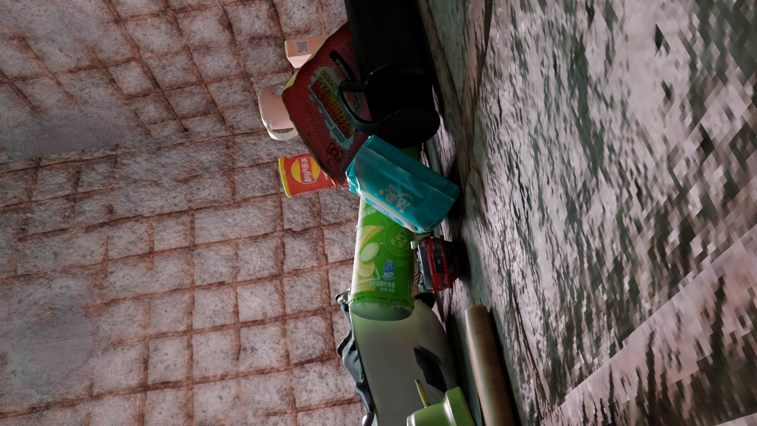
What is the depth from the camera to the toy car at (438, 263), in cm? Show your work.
Edge pixels: (430, 236), (441, 291)
True size parallel to the image plane ≈ 5.5 cm
Size in the image = sqrt((441 - 430)^2 + (291 - 236)^2) = 56 px
Focal length ≈ 540 px
Distance = focal length * true size / size in the image = 540 * 5.5 / 56 = 53.0 cm
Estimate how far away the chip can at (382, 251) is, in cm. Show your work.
Edge pixels: (376, 209), (362, 318)
True size parallel to the image plane ≈ 12.5 cm
Size in the image = sqrt((376 - 362)^2 + (318 - 209)^2) = 110 px
Distance = focal length * true size / size in the image = 540 * 12.5 / 110 = 61.4 cm
